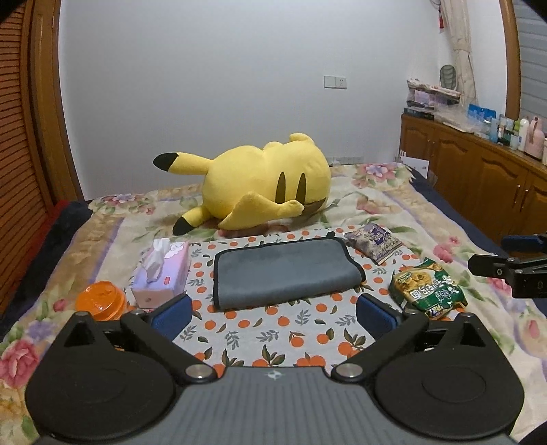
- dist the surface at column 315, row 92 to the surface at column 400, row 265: 1.47m
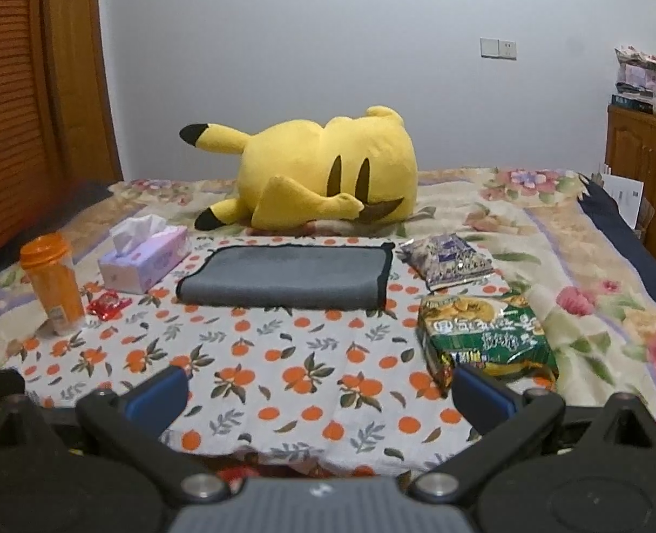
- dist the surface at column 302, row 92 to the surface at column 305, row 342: 1.57m
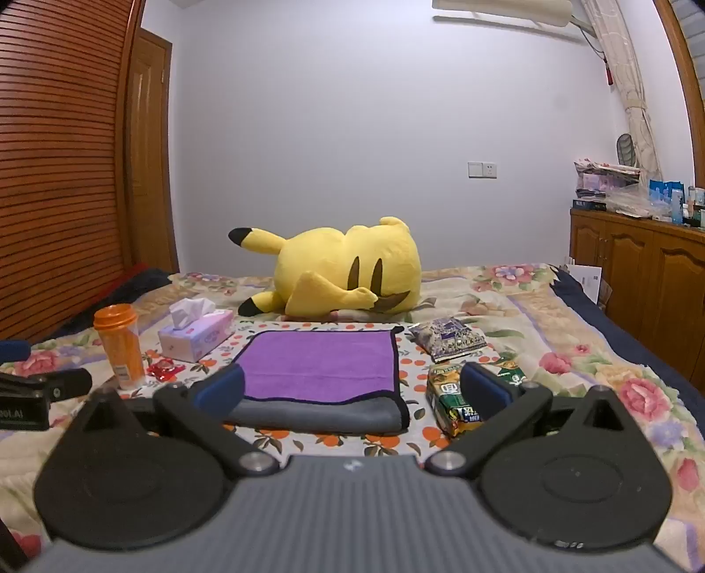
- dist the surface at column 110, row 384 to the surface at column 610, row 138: 2.63m
